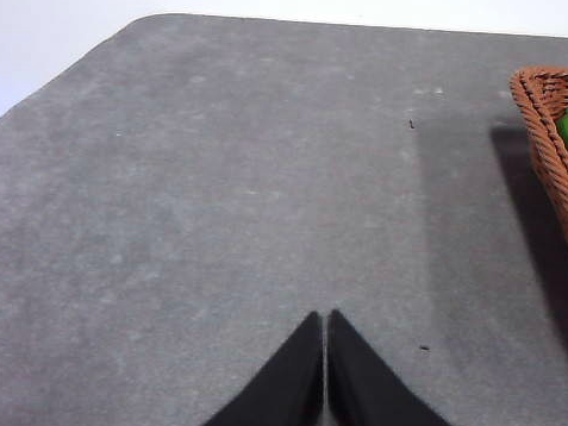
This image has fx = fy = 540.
How far away does point (476, 368) sit from the point where this was shot in cm?

25.0

What is the distance between point (322, 378) and point (541, 33), measured point to point in cm?

69.0

From the camera's point of view, which is nearer: point (541, 33) or point (322, 378)?

point (322, 378)

distance from camera to point (311, 73) in cm?

55.7

Estimate the camera's range to point (273, 235). Measure in cm.

33.4

Of point (295, 414) and point (150, 196), which has the smaller depth?

point (295, 414)

Point (311, 73) to point (150, 196), how far in cm?

25.9

